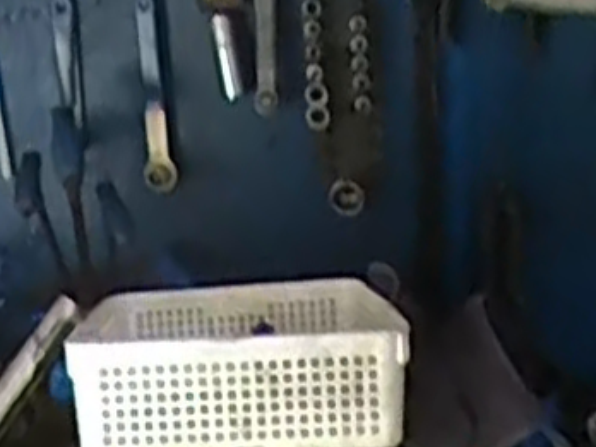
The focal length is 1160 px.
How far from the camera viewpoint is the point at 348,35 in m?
1.07

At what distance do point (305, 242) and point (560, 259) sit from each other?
9.57 inches

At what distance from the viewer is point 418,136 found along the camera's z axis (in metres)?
1.12

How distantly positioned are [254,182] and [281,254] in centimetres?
7.9

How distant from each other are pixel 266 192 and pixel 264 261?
0.07 metres

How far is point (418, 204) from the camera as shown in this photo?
1150 millimetres

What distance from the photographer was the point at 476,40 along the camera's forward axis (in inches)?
40.22

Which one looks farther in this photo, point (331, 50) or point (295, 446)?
point (331, 50)

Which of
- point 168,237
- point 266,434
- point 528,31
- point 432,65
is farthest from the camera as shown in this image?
point 168,237

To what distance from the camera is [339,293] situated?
1.11m

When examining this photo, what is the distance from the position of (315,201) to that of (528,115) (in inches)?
9.10

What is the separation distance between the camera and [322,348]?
0.81 meters

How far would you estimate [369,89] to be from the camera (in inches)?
43.03

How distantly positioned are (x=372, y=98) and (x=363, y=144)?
5.0 cm

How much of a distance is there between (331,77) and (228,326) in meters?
0.26

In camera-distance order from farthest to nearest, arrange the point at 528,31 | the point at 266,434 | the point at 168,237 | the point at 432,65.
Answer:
the point at 168,237
the point at 432,65
the point at 528,31
the point at 266,434

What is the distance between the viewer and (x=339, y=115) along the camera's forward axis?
112.2 cm

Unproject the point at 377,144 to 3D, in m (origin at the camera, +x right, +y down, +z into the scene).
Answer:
(0.077, -0.076, 1.138)

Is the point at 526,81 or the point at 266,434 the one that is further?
the point at 526,81

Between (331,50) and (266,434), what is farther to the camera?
(331,50)

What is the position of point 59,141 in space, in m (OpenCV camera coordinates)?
(-0.225, -0.077, 1.083)

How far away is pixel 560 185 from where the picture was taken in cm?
104.0

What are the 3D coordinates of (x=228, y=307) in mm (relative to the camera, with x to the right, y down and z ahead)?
(-67, 81, 1121)
